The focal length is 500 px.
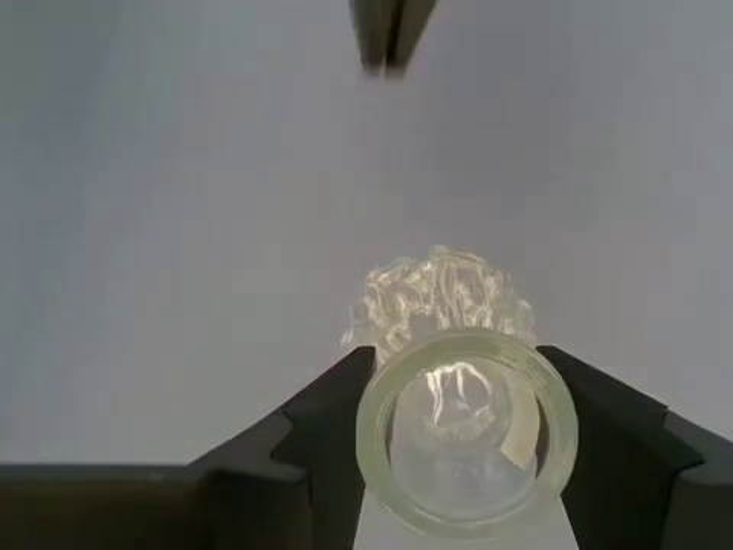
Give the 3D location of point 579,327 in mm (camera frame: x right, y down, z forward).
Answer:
(112, 28, 250)

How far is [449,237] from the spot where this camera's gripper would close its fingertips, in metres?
0.17

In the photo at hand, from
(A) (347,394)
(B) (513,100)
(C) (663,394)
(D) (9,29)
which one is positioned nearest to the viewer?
(A) (347,394)

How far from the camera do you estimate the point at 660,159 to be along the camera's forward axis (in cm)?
25.8

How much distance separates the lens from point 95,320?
281 millimetres

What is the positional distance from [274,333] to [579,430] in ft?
0.68

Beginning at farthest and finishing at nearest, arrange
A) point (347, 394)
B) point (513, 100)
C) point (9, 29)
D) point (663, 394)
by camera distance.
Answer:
point (9, 29), point (513, 100), point (663, 394), point (347, 394)

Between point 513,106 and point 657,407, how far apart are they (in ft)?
0.77

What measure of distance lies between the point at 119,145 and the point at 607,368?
0.30 m

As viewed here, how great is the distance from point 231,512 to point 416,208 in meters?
0.24

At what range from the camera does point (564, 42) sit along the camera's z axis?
0.28 metres

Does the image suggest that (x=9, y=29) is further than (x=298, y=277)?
Yes

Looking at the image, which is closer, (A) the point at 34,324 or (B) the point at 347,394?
(B) the point at 347,394

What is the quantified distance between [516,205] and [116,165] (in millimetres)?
228

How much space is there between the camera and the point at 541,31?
0.28m

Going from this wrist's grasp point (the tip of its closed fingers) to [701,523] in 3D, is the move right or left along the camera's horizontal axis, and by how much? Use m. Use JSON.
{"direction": "right", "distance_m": 0.018}

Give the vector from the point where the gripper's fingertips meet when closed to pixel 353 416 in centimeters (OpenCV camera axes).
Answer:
(-2.1, 0.2, -3.1)

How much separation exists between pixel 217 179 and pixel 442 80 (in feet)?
0.46

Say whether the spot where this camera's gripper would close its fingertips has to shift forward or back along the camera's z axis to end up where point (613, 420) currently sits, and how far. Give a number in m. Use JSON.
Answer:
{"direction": "back", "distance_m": 0.040}

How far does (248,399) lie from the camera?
0.867 ft

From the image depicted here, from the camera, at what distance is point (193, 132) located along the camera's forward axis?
11.51 inches

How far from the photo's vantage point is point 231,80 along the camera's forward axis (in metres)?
0.29

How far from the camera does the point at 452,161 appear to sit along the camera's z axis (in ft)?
0.89

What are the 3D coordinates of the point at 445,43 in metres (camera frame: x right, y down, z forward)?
(0.046, -0.134, 0.283)

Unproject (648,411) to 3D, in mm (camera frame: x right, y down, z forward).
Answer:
(42, 20, 70)

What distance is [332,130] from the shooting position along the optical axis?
0.28 meters

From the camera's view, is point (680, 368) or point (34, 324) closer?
point (680, 368)
